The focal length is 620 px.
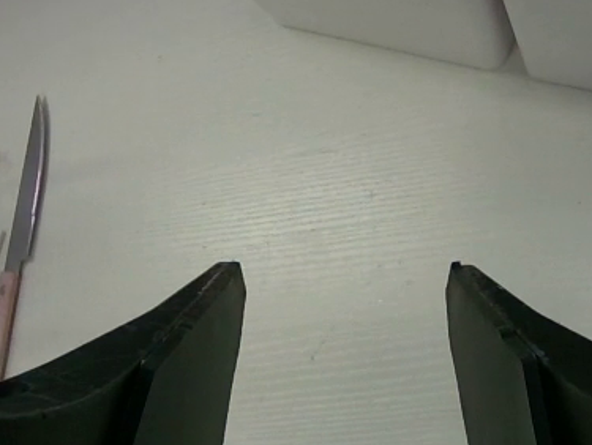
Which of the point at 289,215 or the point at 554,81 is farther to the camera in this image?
the point at 289,215

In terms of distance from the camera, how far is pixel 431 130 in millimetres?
313

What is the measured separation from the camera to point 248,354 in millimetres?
337

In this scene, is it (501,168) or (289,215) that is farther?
(289,215)

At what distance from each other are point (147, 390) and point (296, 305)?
0.25 meters

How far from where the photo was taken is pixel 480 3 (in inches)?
9.33

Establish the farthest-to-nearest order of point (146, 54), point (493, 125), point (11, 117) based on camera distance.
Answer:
point (11, 117) > point (146, 54) > point (493, 125)

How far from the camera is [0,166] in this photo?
1.446ft

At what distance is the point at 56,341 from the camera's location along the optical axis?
0.39 meters

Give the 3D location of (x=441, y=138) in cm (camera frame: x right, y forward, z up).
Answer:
(7.4, 31.1, 4.3)

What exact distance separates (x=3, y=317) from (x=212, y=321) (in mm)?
339

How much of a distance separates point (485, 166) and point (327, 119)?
0.09m

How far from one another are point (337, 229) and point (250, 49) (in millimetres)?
124

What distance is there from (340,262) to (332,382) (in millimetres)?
60

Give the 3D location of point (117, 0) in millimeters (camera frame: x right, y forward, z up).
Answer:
(-120, 421, 150)

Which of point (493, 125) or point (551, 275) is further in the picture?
point (493, 125)

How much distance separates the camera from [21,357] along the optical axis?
0.40m

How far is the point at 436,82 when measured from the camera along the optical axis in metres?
0.32

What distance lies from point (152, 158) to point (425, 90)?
172 millimetres

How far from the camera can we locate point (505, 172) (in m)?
0.29

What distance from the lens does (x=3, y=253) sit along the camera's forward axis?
0.43 meters

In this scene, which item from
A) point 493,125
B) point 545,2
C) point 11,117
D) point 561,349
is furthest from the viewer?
point 11,117

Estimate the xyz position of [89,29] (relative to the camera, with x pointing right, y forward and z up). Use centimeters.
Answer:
(-14.0, 42.7, 13.2)
